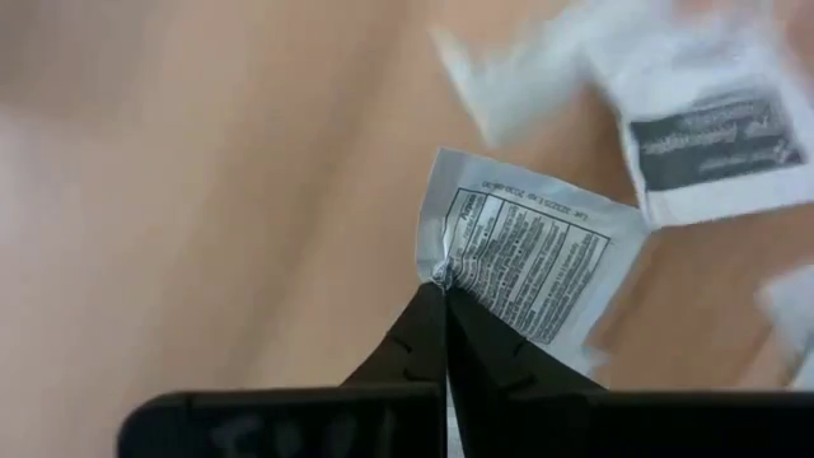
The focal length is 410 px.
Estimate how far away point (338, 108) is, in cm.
12.1
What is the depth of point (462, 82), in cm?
11.8
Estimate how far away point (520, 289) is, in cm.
10.8
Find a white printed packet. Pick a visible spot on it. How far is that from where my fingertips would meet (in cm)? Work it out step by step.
Where the fingertips would meet: at (448, 304), depth ≈ 11.0 cm
White printed packet: at (527, 241), depth ≈ 10.6 cm
Ahead = object depth - fingertip depth = 10.6 - 11.0 = -0.4 cm
Right of the fingertips ≈ 2.0 cm
Down from the fingertips ≈ -1.7 cm
Total distance = √(ahead² + right² + down²) = √((-0.4)² + 2.0² + (-1.7)²) = 2.7 cm
